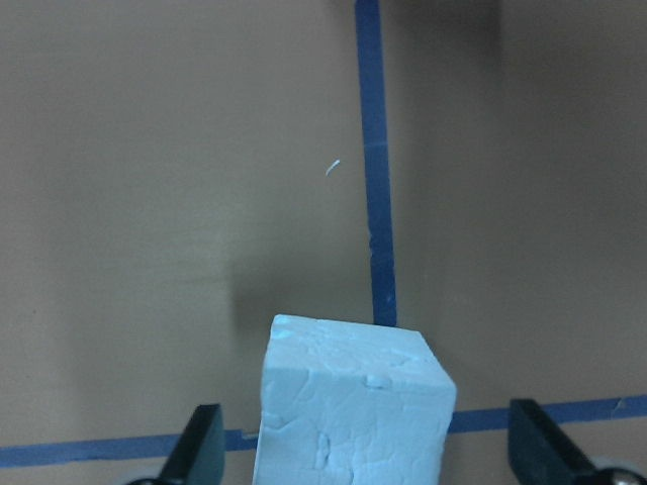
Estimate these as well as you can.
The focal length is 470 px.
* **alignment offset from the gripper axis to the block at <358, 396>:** left: 0.3 centimetres, up: 1.4 centimetres
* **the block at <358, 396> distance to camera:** 14.1 centimetres
